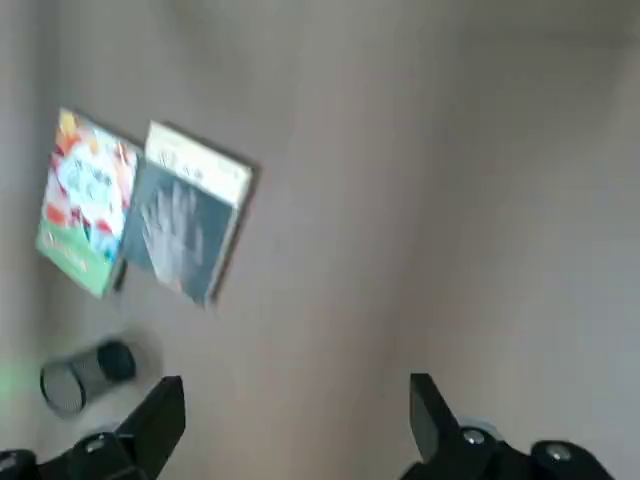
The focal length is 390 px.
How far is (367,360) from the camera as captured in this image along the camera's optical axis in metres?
0.500

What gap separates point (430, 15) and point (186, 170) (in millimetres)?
354

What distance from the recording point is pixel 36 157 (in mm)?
640

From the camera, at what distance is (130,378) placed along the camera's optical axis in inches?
25.15

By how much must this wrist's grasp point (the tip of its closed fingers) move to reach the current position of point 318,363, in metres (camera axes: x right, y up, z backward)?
(0.005, -0.111, -0.369)

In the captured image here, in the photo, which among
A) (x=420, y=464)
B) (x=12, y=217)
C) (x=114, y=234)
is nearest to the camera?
(x=420, y=464)

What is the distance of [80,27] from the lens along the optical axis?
562 mm

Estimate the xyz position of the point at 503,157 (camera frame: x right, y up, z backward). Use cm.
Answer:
(19.2, 8.9, -40.5)

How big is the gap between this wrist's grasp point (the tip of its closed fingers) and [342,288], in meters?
0.340

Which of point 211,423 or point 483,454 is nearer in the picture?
point 483,454

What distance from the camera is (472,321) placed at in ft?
1.462

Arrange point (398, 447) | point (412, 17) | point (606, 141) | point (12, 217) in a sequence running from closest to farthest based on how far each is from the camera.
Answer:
point (606, 141)
point (412, 17)
point (398, 447)
point (12, 217)

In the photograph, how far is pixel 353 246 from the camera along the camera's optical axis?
1.571 feet

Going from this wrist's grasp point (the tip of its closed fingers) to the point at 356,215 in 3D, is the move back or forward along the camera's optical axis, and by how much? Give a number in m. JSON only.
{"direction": "forward", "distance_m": 0.315}

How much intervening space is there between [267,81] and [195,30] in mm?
125

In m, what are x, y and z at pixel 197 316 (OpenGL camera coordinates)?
(-0.186, -0.113, -0.582)

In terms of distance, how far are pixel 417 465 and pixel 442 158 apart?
15.35 inches

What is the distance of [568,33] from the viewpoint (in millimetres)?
369

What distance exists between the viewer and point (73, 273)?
2.142 ft

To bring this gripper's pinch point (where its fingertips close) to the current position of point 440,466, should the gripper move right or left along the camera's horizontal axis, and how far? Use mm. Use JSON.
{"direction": "right", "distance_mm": 34}

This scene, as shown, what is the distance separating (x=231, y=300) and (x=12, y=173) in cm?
46.7

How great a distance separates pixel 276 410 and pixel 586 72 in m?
0.554

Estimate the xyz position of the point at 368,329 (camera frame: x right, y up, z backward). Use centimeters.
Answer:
(6.0, -11.1, -49.1)

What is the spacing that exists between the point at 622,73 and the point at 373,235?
28.6cm

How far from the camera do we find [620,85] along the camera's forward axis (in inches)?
14.25

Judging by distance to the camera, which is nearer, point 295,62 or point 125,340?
point 295,62

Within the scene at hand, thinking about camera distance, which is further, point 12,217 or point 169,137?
point 12,217
